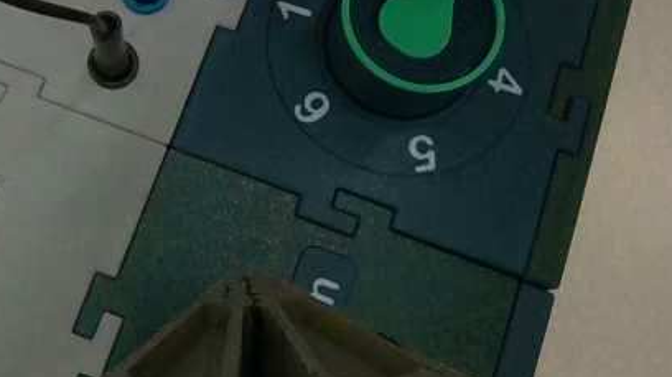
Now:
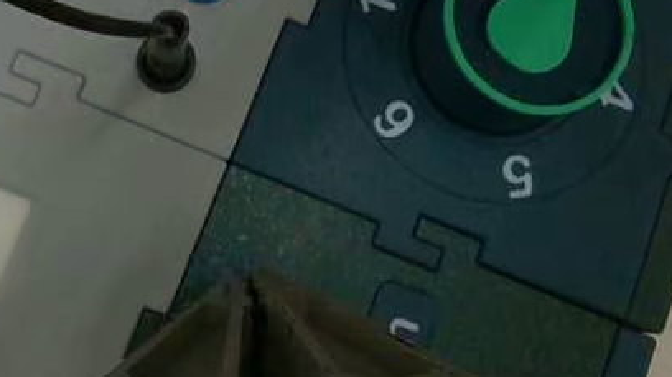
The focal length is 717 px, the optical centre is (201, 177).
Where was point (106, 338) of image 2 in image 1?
[63, 299]
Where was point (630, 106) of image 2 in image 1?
[519, 91]
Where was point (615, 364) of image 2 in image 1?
[517, 316]
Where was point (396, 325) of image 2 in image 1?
[318, 284]
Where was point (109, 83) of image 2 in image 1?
[66, 82]
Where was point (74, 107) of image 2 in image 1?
[35, 104]
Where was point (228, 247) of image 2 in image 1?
[168, 219]
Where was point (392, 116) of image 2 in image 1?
[310, 104]
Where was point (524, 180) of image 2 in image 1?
[428, 156]
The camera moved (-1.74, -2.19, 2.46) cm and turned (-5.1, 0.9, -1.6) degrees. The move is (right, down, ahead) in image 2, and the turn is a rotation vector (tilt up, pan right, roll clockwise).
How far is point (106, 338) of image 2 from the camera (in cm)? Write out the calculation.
Same point in image 1: (63, 299)
Lens distortion: small
Without the rotation = (63, 299) rotated by (5.1, -0.9, 1.6) degrees = (50, 230)
Shift in y = 230 - 338 = -108 px
Pixels from centre = 230 - 177 = 53 px
Depth = (focal length × move down - pixels from centre × move ahead) / shift = (717 × (-2.19) - 53 × 2.46) / (-108) = (-1570.23 - 130.38) / (-108) = -1700.61 / (-108) = 15.7 cm
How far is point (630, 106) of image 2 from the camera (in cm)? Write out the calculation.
Same point in image 1: (519, 91)
Lens distortion: small
Without the rotation = (519, 91) rotated by (5.1, -0.9, 1.6) degrees = (513, 35)
Shift in x = 513 - 630 = -117 px
Pixels from centre = 513 - 201 = 312 px
Depth = (focal length × move right - pixels from centre × move ahead) / shift = (717 × (-1.74) - 312 × 2.46) / (-117) = (-1247.58 - 767.52) / (-117) = -2015.1 / (-117) = 17.2 cm
